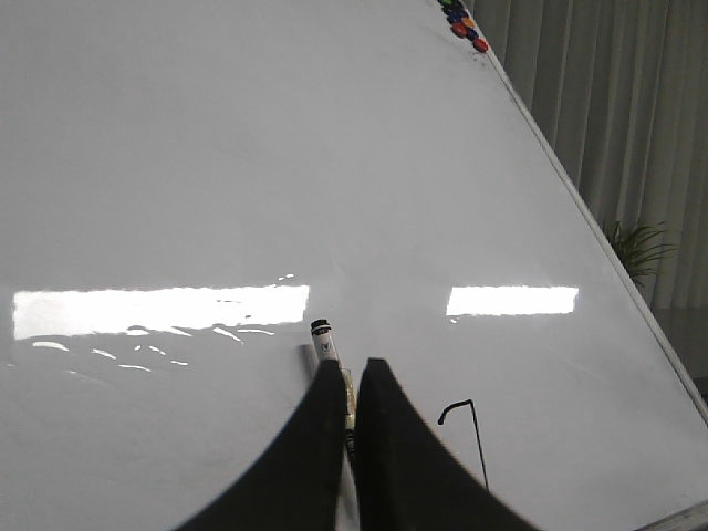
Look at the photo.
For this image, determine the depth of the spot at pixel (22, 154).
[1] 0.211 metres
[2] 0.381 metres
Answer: 2
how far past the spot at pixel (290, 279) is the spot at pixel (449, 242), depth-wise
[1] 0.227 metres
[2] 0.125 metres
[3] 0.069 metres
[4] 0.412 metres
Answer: 2
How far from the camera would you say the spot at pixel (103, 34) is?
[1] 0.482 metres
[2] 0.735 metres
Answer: 1
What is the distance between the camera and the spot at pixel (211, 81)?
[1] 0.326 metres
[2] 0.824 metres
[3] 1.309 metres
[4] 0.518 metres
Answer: 4
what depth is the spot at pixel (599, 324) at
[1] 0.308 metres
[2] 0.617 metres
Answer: 2
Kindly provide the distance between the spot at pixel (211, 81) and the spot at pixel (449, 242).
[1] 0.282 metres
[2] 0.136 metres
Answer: 1
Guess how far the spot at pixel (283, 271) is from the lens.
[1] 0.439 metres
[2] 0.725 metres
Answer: 1
